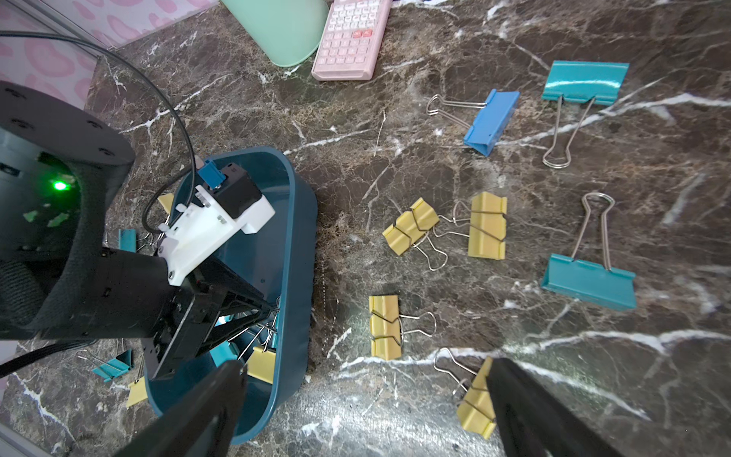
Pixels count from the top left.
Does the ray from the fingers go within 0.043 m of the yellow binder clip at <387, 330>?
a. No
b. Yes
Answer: a
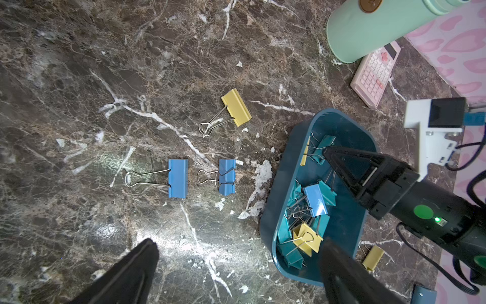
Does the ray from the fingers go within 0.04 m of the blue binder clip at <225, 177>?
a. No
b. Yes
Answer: a
